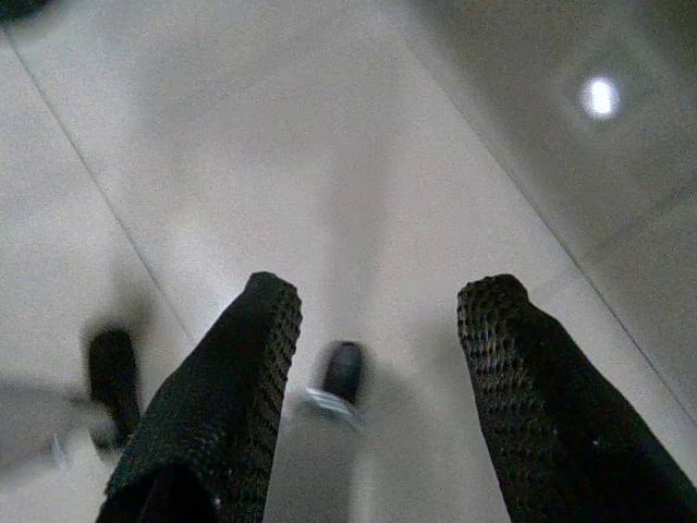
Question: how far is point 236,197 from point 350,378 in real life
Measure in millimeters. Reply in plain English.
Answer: Between point 350,378 and point 236,197, the distance is 313 mm.

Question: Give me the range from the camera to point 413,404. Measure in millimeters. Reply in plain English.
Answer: Looking through the camera, point 413,404 is about 608 mm away.

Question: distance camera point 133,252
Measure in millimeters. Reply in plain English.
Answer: Measured from the camera, point 133,252 is 648 mm away.

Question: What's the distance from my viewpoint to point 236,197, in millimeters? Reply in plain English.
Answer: The range from the camera to point 236,197 is 662 mm.

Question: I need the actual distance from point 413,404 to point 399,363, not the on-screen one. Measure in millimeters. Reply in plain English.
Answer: The estimated distance from point 399,363 to point 413,404 is 59 mm.

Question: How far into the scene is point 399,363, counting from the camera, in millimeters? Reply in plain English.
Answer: From the viewpoint of this photo, point 399,363 is 619 mm away.

